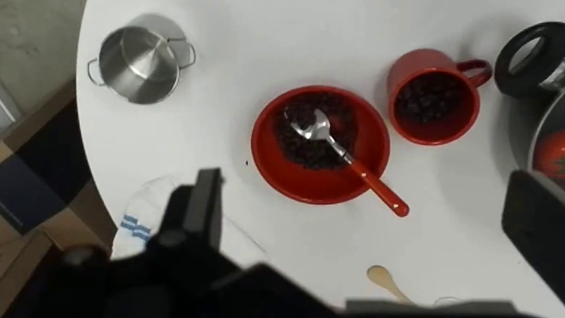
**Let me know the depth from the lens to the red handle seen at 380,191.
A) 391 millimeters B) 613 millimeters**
B)

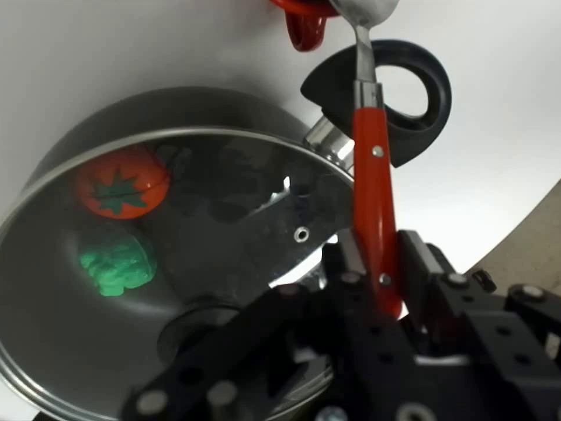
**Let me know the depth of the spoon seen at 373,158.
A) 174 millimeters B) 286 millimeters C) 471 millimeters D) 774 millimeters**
A)

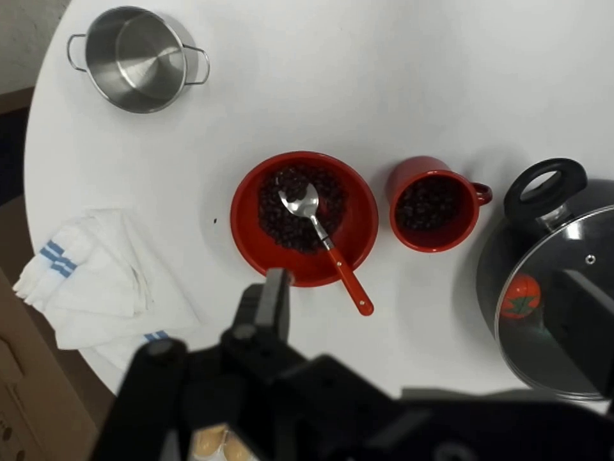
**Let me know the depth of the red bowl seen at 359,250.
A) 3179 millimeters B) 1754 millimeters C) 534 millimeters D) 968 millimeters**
C)

